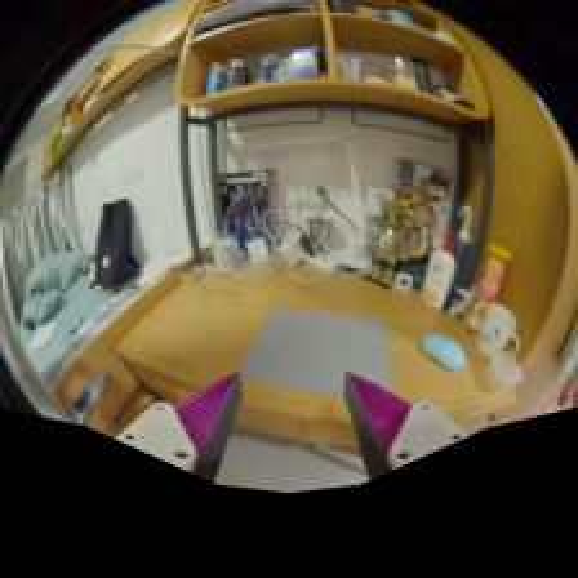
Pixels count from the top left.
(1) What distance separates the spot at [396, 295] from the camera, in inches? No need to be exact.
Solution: about 22 inches
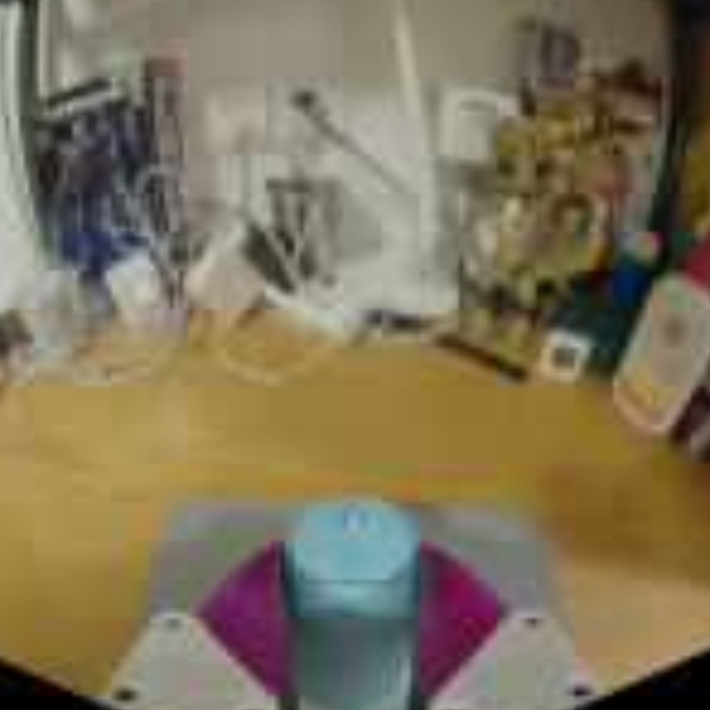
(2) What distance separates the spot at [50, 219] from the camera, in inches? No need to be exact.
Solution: about 17 inches
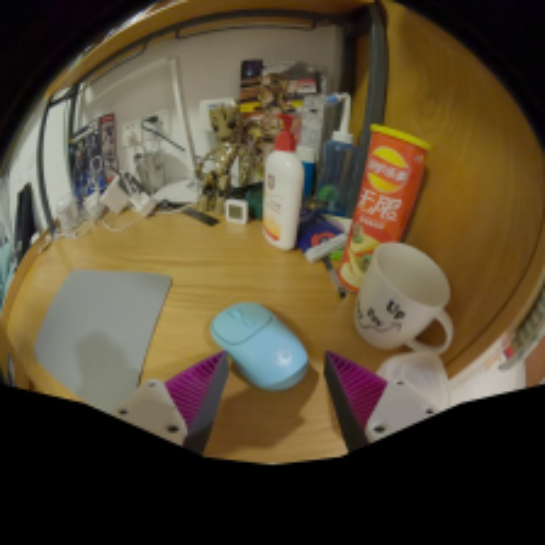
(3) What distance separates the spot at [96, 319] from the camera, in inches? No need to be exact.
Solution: about 8 inches
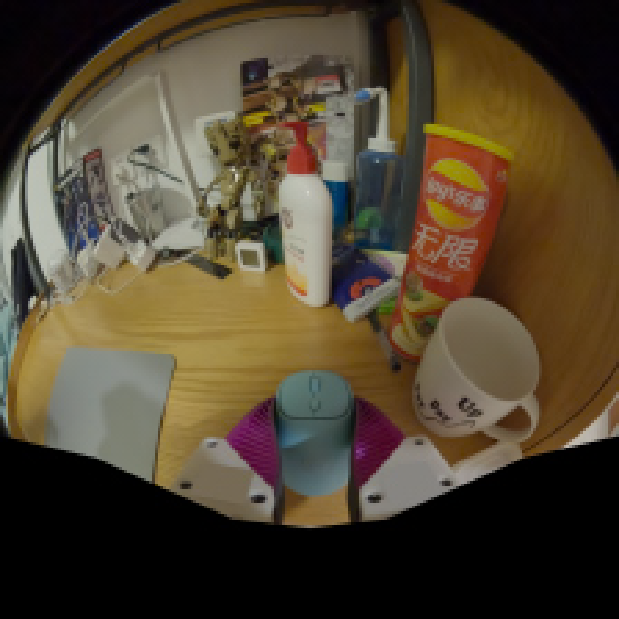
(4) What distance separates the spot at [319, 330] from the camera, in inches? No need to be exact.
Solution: about 10 inches
